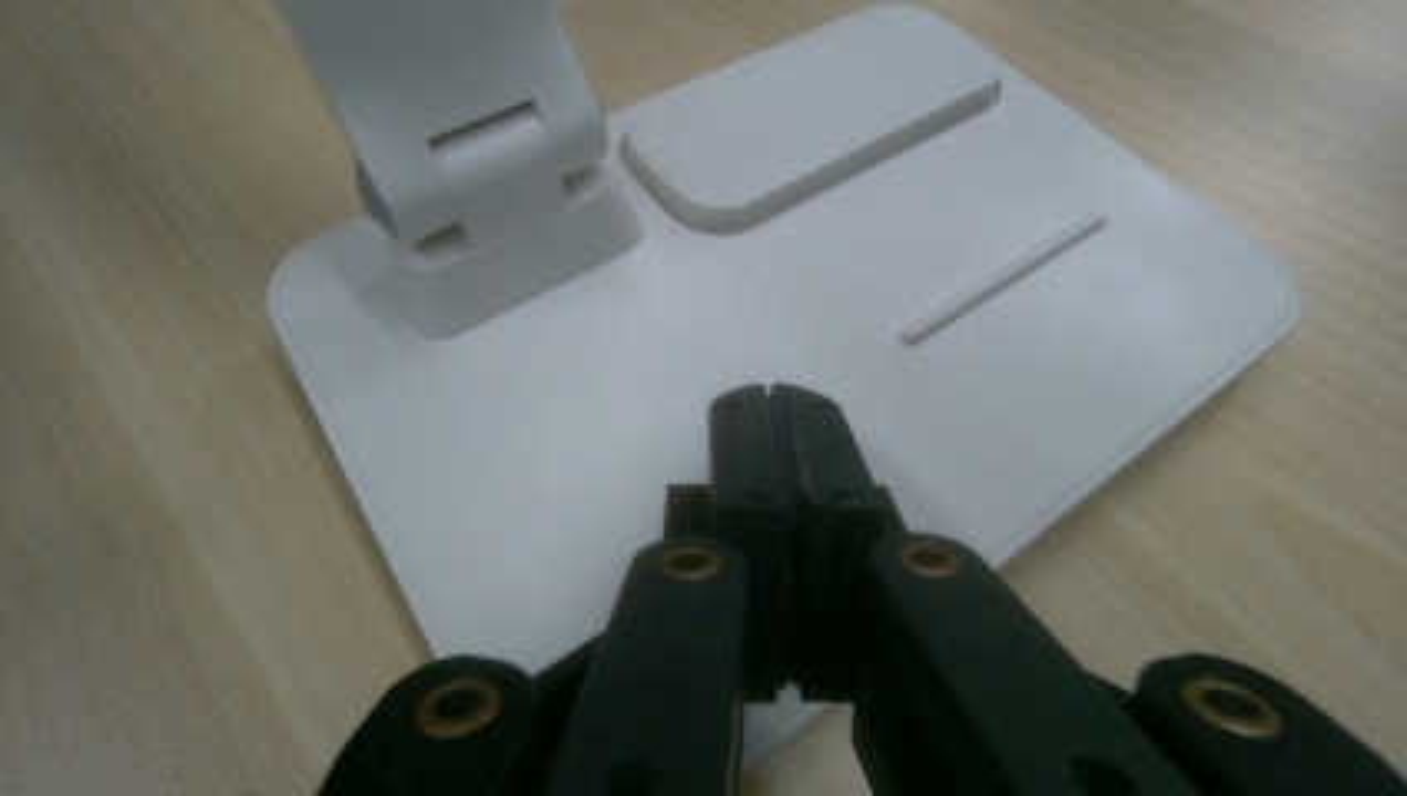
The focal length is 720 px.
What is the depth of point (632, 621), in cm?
6.1
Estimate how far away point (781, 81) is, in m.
0.159
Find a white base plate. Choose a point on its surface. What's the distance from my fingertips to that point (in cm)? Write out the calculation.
Where the fingertips would meet: pixel (759, 440), depth ≈ 11.2 cm
White base plate: pixel (516, 432), depth ≈ 11.9 cm
Forward = object depth − fingertip depth = 11.9 − 11.2 = 0.7 cm
Right of the fingertips ≈ -3.9 cm
Down from the fingertips ≈ -0.1 cm
Distance = √(forward² + right² + down²) = √(0.7² + (-3.9)² + (-0.1)²) = 4.0 cm
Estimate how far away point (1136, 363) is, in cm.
12.9
